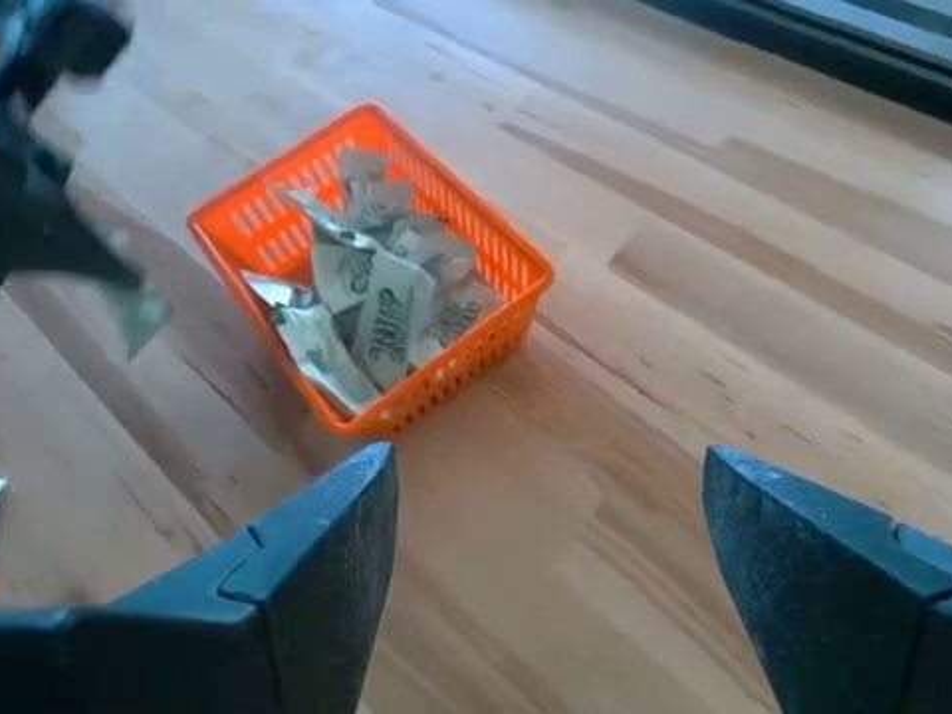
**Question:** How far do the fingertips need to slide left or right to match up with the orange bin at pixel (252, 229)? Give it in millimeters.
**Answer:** 139 left

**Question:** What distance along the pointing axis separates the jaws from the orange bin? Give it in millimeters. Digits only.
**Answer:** 239

